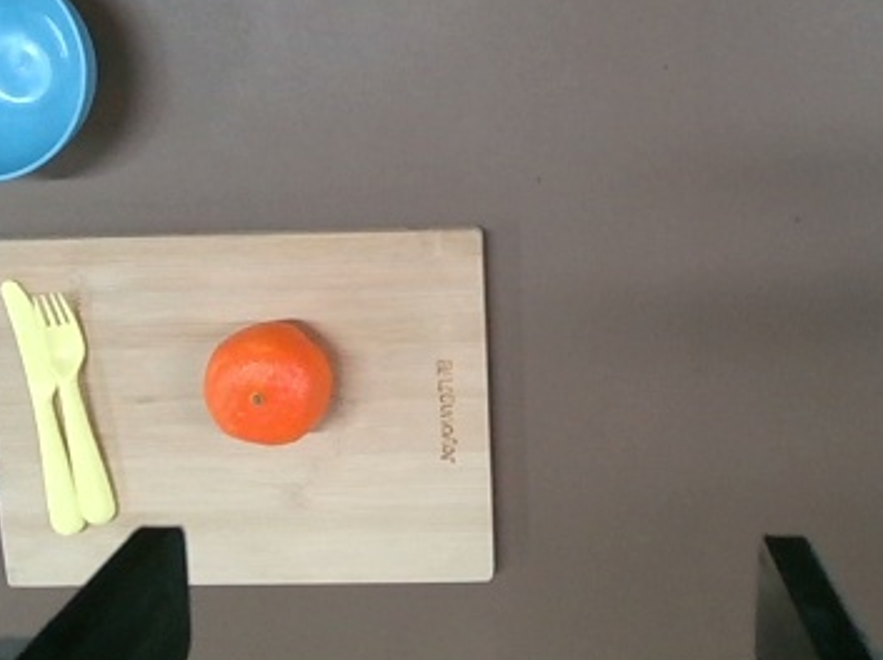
Prompt: how far do I still have to push forward to be even with the orange at (268,373)
Answer in centimeters. Roughly is fine.
Response: 40cm

Prompt: How far do I need to slide sideways to line up with the orange at (268,373) in centimeters? Roughly is fine.
Response: Left by 15cm

